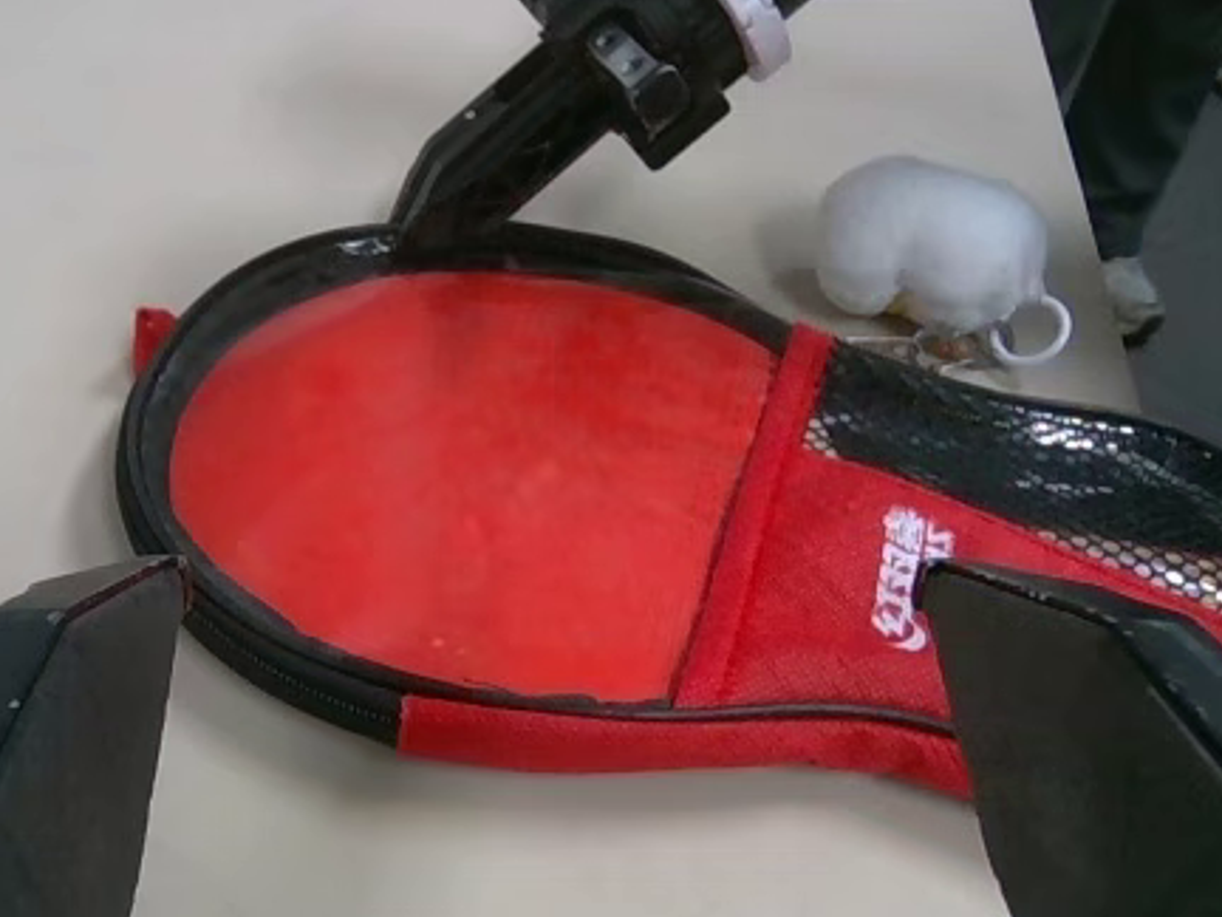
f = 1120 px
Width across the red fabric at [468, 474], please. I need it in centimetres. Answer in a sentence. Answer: The red fabric at [468, 474] measures 13.2 centimetres across.
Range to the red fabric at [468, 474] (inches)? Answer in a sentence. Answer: The depth of the red fabric at [468, 474] is 10.5 inches.
